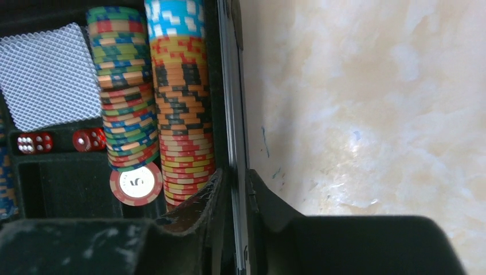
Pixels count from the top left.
For alignment with the red die near (34,142), the direction of travel is left.
The camera depth at the red die near (34,142) is 21.5 centimeters.
